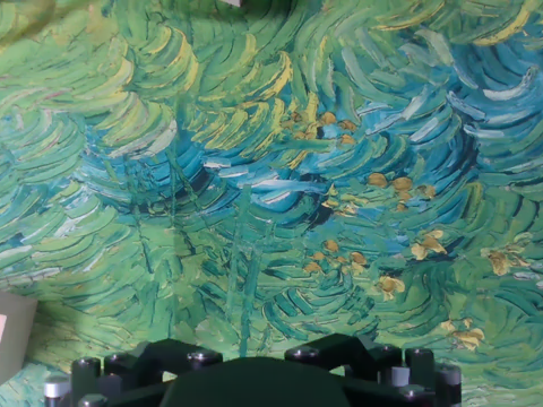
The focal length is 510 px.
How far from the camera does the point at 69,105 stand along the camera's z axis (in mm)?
412

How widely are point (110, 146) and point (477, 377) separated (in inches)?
14.00

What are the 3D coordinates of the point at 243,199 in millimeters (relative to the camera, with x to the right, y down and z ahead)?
(-23, -3, 418)

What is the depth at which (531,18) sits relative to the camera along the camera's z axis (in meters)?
0.426

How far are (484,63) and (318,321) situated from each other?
252 mm

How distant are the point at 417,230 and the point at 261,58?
0.625ft

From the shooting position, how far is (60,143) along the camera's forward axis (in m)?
0.412

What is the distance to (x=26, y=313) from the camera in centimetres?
39.4

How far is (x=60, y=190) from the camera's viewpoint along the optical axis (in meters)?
0.412

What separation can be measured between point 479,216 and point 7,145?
0.389 meters

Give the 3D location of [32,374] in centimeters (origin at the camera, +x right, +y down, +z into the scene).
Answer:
(-19.3, 13.8, 41.2)

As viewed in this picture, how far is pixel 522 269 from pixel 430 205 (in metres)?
0.092

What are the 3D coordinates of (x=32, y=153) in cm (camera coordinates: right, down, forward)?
(-19.4, -4.1, 41.1)

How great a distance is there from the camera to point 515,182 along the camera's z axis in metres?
0.426

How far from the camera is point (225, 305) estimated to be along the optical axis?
41.7 cm

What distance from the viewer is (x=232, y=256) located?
418 millimetres

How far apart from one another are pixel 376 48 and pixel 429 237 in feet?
0.532

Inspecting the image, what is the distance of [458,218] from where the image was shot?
16.72 inches
